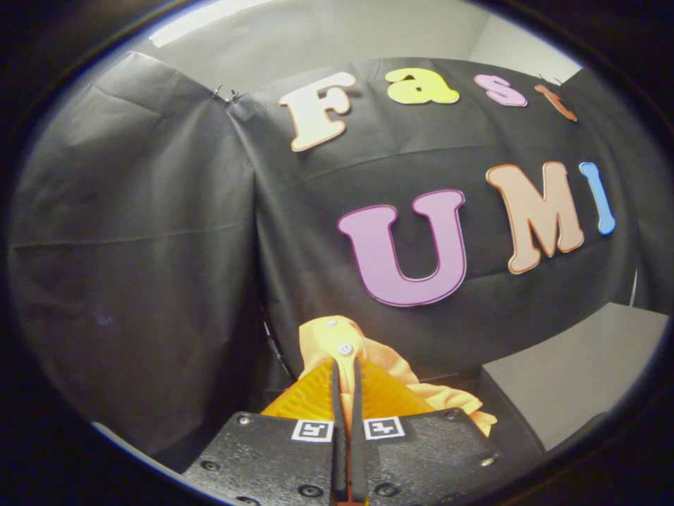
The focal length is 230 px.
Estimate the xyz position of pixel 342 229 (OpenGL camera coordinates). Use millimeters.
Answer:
(13, 67, -567)

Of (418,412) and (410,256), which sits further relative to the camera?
(410,256)

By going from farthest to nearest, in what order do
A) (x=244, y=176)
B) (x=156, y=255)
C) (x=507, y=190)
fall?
1. (x=244, y=176)
2. (x=507, y=190)
3. (x=156, y=255)

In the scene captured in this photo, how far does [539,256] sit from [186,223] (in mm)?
833

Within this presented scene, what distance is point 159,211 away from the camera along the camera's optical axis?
348 millimetres

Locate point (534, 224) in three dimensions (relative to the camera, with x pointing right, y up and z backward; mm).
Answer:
(493, 90, -416)

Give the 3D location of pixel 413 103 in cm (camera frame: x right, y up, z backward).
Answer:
(20.9, 49.4, -49.6)

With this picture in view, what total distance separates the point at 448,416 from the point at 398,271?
1.621 feet

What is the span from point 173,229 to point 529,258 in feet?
2.661

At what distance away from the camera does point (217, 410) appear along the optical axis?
1.040 ft

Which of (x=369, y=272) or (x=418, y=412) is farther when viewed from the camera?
(x=369, y=272)

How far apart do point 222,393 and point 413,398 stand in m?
0.465

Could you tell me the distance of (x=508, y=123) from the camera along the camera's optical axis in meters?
0.426

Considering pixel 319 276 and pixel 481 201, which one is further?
pixel 319 276

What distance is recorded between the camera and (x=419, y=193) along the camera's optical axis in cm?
50.6

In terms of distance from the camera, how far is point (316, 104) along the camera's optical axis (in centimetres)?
56.5

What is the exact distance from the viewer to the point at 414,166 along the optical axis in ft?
1.658

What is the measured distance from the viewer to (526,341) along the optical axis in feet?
1.420

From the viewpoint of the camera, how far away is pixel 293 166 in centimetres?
59.0

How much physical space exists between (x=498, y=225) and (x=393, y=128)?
1.273ft

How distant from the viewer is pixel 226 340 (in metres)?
0.410

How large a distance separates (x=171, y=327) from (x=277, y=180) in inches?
19.32

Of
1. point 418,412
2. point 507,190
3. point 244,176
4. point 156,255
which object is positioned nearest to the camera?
point 418,412
